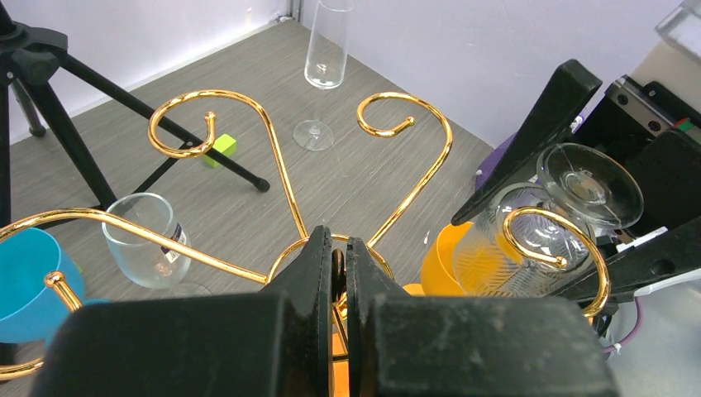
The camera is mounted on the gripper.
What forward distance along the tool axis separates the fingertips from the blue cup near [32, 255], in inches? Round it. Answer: 3
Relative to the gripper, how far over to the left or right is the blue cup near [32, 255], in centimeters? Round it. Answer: left by 28
